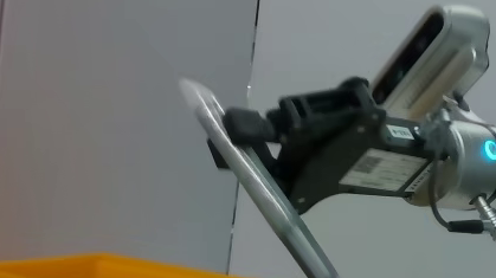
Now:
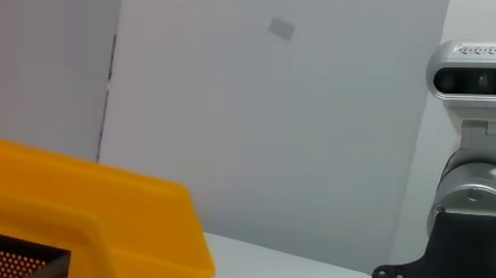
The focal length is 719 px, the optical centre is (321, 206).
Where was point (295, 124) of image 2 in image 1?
[415, 235]
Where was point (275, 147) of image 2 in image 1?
[396, 259]
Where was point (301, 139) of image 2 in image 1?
[422, 249]
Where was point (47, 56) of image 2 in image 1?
[176, 183]
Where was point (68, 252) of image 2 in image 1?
out of view
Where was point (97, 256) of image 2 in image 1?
out of view
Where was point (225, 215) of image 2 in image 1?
out of view
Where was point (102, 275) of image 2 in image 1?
out of view
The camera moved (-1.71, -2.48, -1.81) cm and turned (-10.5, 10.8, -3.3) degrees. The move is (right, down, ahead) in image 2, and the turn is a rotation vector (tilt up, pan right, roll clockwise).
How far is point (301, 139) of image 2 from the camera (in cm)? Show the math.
In image 1: (422, 249)
Lens distortion: small
Corrected for the turn = (422, 249) rotated by (10.5, -10.8, 3.3) degrees = (287, 118)
Shift in y = 118 - 139 = -21 px
Pixels from centre = 118 - 206 = -88 px
Depth = (focal length * move down - pixels from centre * move ahead) / shift = (719 * (-2.48) - (-88) * (-1.81)) / (-21) = (-1783.12 - 159.28) / (-21) = -1942.4 / (-21) = 92.5 cm
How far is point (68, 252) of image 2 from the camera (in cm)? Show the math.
In image 1: out of view, so can't triangulate
Depth ~ 37.7 cm
